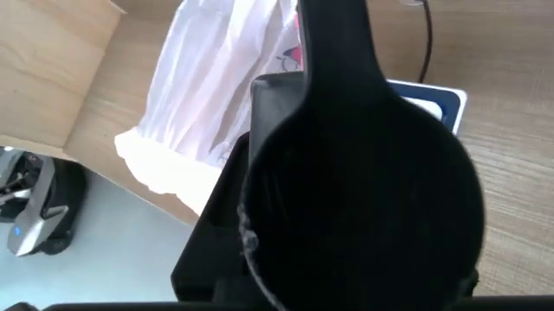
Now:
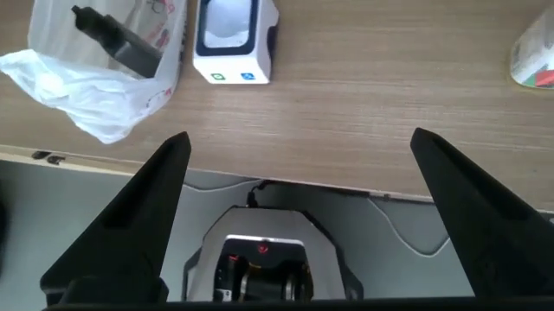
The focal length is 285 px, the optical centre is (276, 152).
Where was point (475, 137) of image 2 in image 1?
out of view
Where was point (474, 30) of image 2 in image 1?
out of view
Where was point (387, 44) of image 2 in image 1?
out of view
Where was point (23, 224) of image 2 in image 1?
[100, 205]
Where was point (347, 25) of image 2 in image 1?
out of view
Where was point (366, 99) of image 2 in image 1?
out of view
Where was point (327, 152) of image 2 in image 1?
out of view
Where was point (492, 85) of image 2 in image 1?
out of view
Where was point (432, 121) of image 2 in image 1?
out of view
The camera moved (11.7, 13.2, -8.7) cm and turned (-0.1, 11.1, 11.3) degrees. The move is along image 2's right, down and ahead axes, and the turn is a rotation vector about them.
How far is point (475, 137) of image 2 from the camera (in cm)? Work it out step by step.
Same point in image 1: out of view, so can't triangulate
Depth by eye ≈ 31.6 cm
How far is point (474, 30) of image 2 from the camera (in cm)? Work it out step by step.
Same point in image 1: out of view, so can't triangulate
Depth by eye ≈ 33.8 cm
